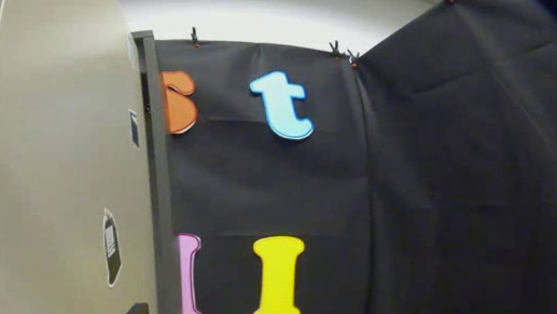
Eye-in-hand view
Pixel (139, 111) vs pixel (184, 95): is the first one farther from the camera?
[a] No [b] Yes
[a] No
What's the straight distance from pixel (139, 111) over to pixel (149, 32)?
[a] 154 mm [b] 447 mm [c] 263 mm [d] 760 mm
[a] 154 mm
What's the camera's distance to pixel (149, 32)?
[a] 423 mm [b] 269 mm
[a] 423 mm
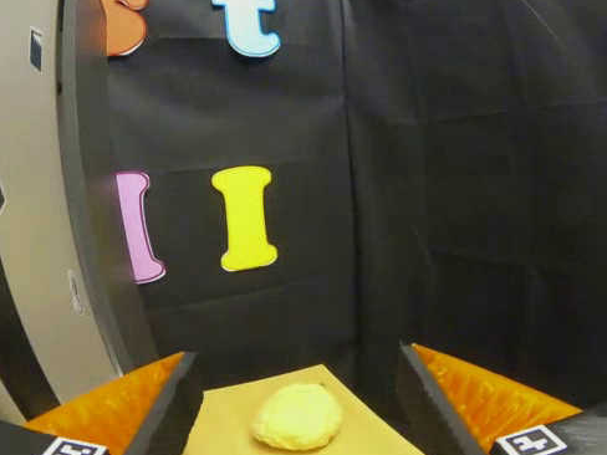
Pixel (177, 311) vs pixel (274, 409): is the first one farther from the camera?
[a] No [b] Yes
[b] Yes
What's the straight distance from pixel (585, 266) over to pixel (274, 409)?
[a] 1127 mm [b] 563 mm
[b] 563 mm
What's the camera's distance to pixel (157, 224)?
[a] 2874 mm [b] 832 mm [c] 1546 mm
[b] 832 mm
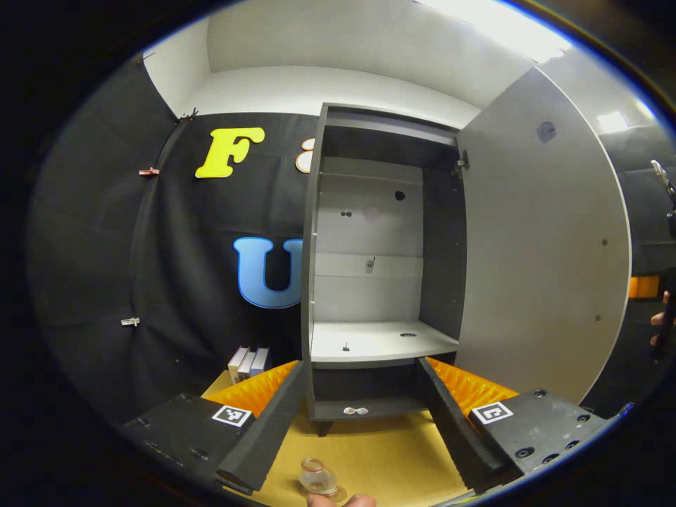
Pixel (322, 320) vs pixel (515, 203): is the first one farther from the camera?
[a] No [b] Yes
[b] Yes
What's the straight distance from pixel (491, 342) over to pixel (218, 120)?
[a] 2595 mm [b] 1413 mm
[b] 1413 mm
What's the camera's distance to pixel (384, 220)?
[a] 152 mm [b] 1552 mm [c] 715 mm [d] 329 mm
[c] 715 mm
